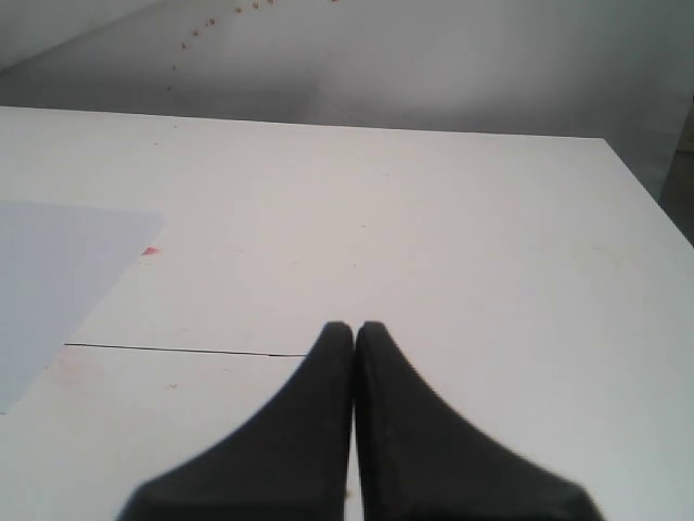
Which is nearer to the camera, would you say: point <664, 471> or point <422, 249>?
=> Point <664, 471>.
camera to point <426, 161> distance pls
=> 59.7cm.
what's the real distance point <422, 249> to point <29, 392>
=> 29.8cm.
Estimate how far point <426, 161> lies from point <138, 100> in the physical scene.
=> 42.1cm.
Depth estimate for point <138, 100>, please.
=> 74.8cm.
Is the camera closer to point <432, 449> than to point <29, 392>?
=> Yep.
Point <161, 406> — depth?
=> 31.5cm.
